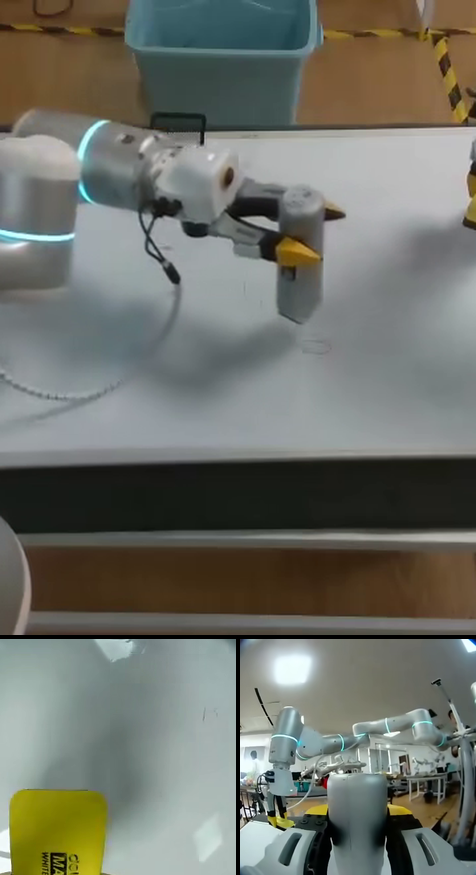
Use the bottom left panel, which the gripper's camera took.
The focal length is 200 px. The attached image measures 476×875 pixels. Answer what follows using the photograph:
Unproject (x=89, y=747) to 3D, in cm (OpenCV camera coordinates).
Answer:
(-2.5, -0.8, 17.3)

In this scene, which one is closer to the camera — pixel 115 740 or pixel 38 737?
pixel 38 737

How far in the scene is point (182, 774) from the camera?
205 millimetres

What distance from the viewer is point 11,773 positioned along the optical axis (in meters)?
0.15

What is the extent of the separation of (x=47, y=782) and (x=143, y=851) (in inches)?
4.52

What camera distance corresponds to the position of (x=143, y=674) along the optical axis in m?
0.21

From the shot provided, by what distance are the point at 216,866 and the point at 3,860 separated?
0.862 feet

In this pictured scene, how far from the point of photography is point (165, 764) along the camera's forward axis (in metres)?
0.20

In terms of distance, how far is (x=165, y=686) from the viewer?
0.22 meters

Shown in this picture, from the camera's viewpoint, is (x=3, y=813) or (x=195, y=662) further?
(x=195, y=662)

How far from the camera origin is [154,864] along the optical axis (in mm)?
181

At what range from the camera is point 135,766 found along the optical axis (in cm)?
18.6

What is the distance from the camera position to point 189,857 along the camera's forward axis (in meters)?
0.20

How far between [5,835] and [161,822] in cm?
15.1

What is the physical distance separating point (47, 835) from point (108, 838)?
0.10 meters

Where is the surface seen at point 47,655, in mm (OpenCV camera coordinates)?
(-63, -109, 175)

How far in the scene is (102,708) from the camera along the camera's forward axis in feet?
0.60

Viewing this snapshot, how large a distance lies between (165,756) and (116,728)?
58 mm

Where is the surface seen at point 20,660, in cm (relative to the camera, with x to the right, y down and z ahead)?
(-8.8, -10.3, 16.5)

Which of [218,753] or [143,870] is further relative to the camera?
[218,753]

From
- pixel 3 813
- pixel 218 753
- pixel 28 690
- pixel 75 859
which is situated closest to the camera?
pixel 75 859

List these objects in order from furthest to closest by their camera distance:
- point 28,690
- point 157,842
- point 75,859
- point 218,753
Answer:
point 218,753
point 157,842
point 28,690
point 75,859

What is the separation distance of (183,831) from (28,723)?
7.55 inches
